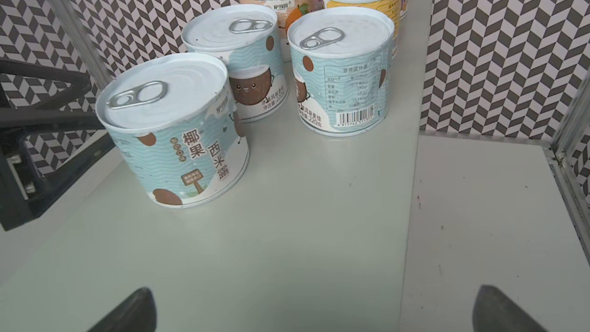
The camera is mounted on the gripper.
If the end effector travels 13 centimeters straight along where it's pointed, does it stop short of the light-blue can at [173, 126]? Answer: No
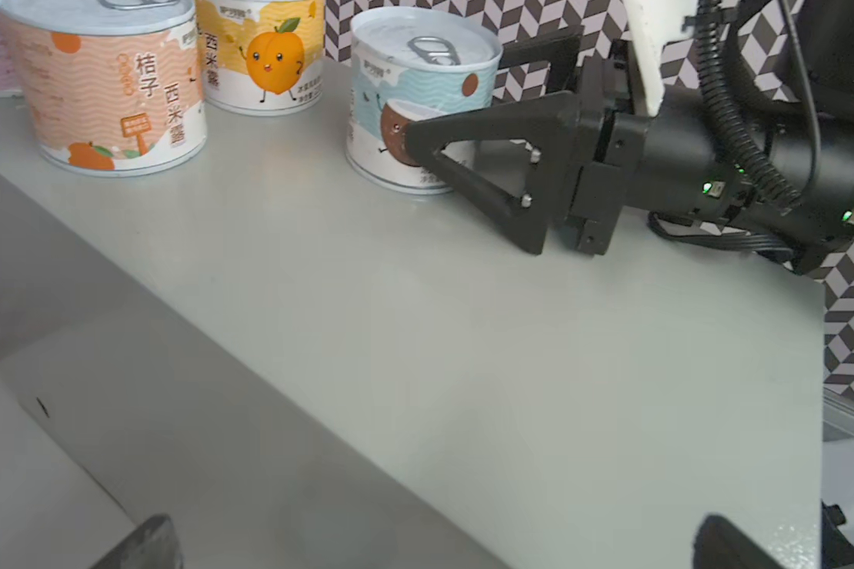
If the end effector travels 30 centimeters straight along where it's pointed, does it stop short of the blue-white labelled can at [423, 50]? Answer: No
